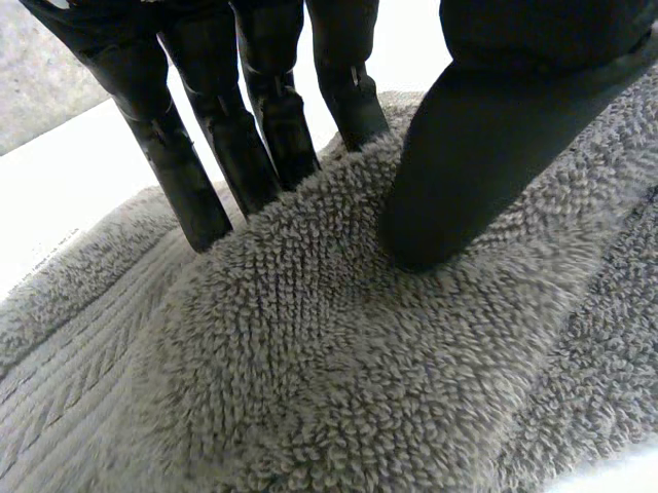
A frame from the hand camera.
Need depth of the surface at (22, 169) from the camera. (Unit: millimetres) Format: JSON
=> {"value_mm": 461}
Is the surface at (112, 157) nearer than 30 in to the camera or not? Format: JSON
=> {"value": true}
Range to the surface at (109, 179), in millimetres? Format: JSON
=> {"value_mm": 413}
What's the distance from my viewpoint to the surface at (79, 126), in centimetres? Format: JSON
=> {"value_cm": 53.0}
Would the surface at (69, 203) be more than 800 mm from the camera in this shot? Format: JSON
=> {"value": false}
